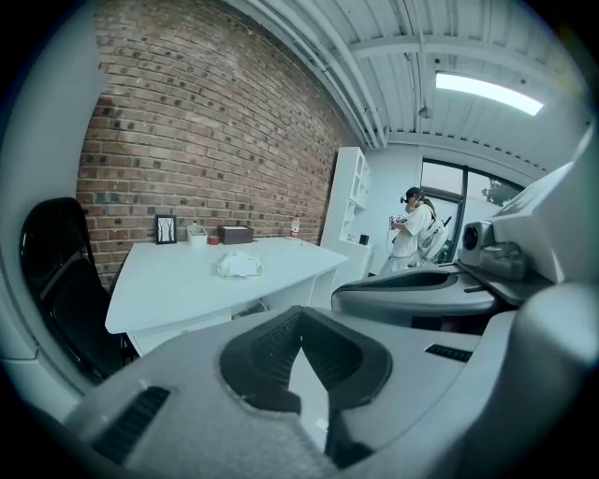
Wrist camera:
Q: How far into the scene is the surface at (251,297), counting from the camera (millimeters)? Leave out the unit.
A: 402
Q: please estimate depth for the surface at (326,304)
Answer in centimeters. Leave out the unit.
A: 113.6
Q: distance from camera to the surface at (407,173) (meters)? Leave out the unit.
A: 1.987
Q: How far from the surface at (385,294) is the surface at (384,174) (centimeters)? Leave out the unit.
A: 282.4
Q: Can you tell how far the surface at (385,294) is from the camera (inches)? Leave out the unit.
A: 3.0
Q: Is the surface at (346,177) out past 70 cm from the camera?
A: yep
